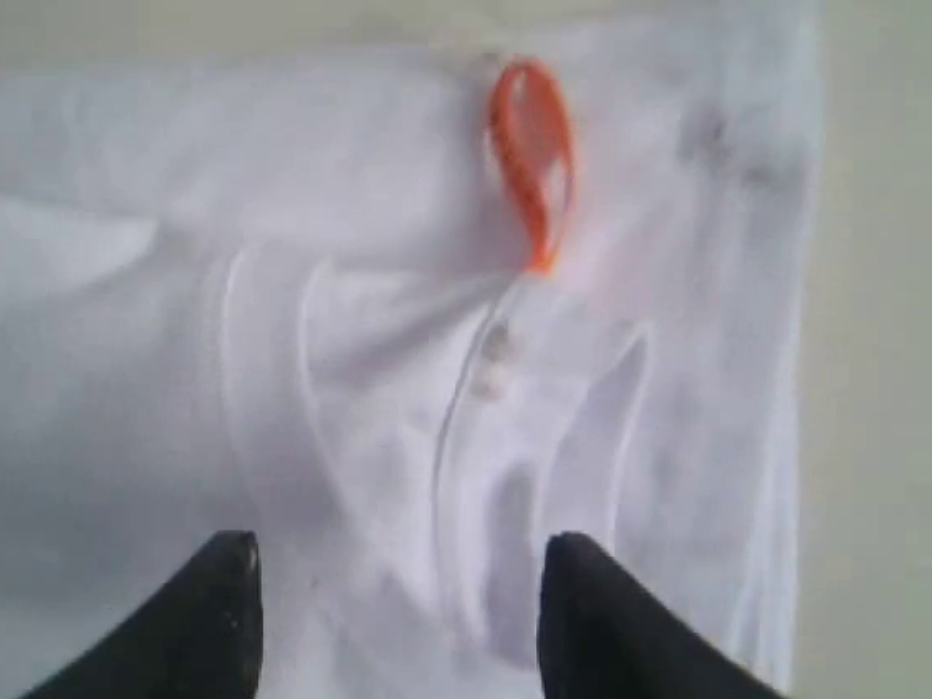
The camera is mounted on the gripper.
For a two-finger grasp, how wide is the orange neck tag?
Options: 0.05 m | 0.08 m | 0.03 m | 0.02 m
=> 0.02 m
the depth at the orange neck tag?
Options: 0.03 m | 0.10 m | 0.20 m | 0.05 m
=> 0.20 m
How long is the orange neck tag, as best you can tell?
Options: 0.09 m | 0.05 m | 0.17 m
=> 0.05 m
